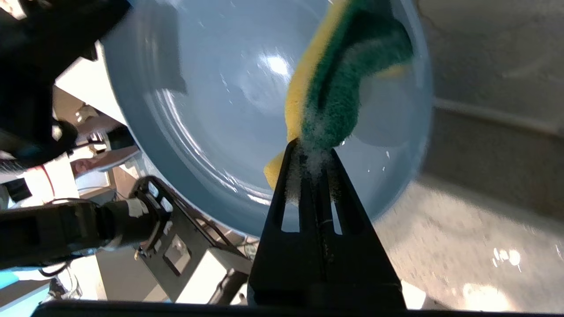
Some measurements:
Input: How far into the scene is the point at (144, 200), counting from the camera?
1. 529 millimetres
2. 281 millimetres
Output: 1.
Input: How far does the camera sit from the point at (178, 273)?
1. 507 millimetres
2. 233 millimetres
Output: 1.
Input: Please give distance of the point at (495, 254) from the point at (488, 219).
1. 214 millimetres
2. 28 millimetres
3. 55 millimetres
4. 108 millimetres
Output: 2.
Input: Now determine: the point at (294, 180) or the point at (215, 252), which is farther from the camera?
1. the point at (294, 180)
2. the point at (215, 252)
Output: 2.
Input: i need the depth for the point at (488, 219)
1. 123 millimetres
2. 194 millimetres
3. 307 millimetres
Output: 2.
